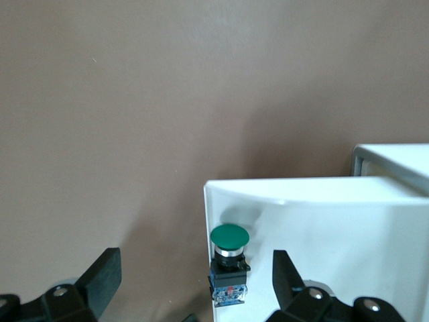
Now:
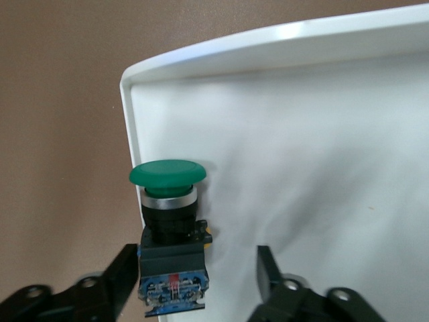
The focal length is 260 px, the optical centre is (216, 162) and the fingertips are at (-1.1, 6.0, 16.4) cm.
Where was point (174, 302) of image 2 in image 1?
[229, 300]
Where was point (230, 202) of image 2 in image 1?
[259, 245]
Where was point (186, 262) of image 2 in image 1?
[237, 281]
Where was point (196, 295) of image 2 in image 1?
[240, 296]
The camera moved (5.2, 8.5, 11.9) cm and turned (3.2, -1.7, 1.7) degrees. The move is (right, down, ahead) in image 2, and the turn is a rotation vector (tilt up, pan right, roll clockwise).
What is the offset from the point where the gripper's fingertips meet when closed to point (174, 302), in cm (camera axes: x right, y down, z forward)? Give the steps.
Same point in image 1: (229, 300)
Lens distortion: small
With the camera's turn undone = (229, 300) rotated by (-3.2, 1.7, -1.7) degrees = (242, 319)
Disparity in x = 242 - 174 = 68 px
Pixels from centre = 242 - 216 = 26 px
Depth = (focal length × move right - pixels from centre × move ahead) / disparity = (260 × 5.2 - 26 × 11.9) / 68 = (1352 - 309.4) / 68 = 1042.6 / 68 = 15.3 cm
Right of the camera = (x - centre x) × depth / focal length = (174 - 216) × 15.3 / 260 = -2.5 cm
Down from the camera = (y - centre y) × depth / focal length = (302 - 162) × 15.3 / 260 = 8.2 cm
From the fingertips = (right, down, depth) - fingertips = (-2.5, 8.2, 15.3) - (-1.1, 6.0, 16.4) = (-1.4, 2.2, -1.1) cm
Between the fingers? no
